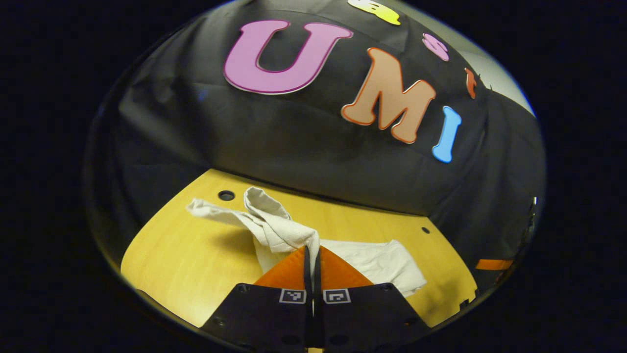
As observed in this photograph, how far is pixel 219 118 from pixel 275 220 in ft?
1.27

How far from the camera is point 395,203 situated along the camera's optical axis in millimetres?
580

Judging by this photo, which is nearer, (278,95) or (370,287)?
(370,287)

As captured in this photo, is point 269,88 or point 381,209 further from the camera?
point 381,209

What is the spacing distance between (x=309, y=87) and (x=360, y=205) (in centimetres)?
50.3

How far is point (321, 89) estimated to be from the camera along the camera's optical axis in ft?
1.13

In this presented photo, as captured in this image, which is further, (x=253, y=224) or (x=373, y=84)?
(x=373, y=84)

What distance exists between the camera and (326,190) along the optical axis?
52.5 cm

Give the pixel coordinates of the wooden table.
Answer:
(181,264)

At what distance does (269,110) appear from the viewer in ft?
1.21

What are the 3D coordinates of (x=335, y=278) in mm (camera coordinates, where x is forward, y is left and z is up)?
(80, -14, -72)

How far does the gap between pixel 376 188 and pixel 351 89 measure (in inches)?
14.93

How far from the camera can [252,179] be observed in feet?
1.69

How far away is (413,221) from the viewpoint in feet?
1.94

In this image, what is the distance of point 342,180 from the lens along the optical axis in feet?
1.66

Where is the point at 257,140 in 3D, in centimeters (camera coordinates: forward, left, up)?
(41.3, 15.8, 12.3)

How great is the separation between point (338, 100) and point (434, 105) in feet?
1.17

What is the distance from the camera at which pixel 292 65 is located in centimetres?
29.8

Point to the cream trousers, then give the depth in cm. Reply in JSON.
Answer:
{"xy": [274, 230], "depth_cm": 15.7}
